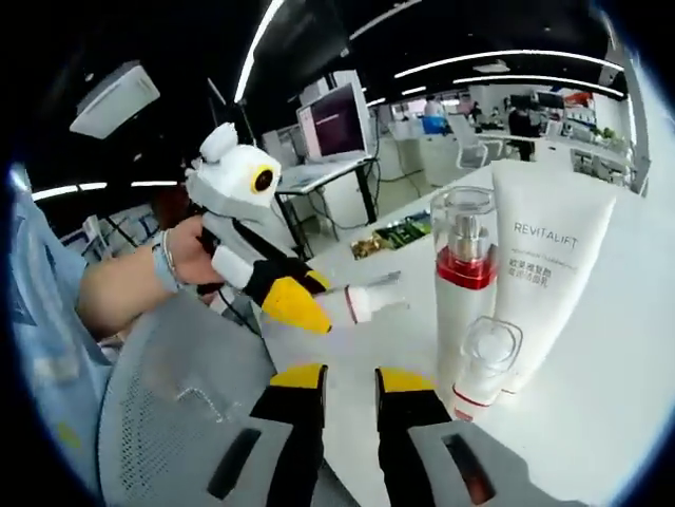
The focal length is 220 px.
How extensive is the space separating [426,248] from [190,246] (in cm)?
34.6

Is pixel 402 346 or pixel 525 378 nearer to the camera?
pixel 525 378

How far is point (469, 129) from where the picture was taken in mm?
1823

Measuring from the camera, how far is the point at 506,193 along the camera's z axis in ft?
0.255

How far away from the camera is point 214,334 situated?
0.747 feet

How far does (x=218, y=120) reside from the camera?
83.7cm

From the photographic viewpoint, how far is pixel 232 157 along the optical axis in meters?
0.151

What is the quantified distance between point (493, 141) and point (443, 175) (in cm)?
85.6

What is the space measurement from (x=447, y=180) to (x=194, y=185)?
2.881 m

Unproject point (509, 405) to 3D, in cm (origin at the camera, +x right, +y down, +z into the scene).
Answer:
(14.0, 12.5, 13.1)

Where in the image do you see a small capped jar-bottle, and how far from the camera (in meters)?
[483, 365], 0.081 meters

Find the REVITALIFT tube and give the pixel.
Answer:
[548, 269]

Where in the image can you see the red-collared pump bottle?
(464, 285)

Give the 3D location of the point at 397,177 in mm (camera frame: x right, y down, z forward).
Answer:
(735, -1399, 3379)

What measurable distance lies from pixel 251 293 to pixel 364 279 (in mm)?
227

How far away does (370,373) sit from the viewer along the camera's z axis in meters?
0.214

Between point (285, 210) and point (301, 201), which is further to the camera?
point (301, 201)

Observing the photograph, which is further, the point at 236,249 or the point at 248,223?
the point at 248,223

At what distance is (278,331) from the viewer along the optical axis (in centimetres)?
31.0

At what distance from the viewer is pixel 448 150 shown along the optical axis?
2.233 m
